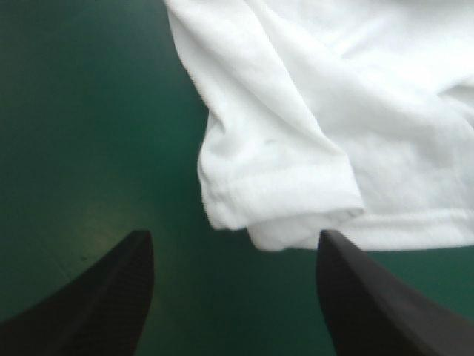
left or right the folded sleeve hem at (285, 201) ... Right
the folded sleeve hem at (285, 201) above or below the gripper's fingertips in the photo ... Above
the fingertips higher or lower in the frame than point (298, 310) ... Higher
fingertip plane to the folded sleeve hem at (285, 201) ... 3.8 cm
